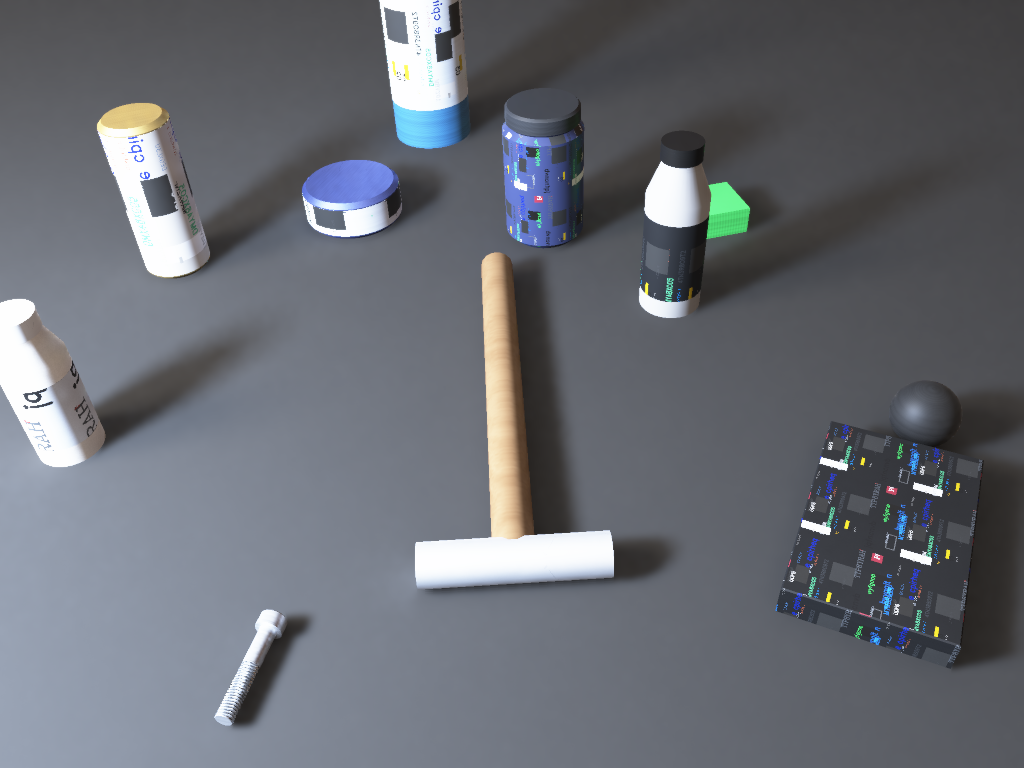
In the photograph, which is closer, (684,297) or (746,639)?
(746,639)

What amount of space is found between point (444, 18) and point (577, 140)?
0.22m

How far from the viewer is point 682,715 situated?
0.47 meters

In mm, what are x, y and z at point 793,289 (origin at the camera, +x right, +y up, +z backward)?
(221, 74, -736)

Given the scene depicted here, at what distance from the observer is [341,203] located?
79.4cm

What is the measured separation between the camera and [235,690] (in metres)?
0.48

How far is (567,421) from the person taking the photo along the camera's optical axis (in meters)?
0.63

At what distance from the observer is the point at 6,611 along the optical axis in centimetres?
53.4

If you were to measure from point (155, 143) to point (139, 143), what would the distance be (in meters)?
0.01

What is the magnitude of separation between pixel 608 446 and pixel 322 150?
49.9cm

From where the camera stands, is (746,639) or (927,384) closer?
(746,639)

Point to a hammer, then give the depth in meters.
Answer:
(509, 478), 0.562 meters

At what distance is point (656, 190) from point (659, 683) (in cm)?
33.9

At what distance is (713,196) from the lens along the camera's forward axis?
802 millimetres

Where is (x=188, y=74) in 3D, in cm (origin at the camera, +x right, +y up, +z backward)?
(-38.0, 36.4, -110.1)

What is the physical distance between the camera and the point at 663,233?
66.9cm

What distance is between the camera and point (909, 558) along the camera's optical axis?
51.1 cm

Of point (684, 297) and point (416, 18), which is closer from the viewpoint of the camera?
point (684, 297)
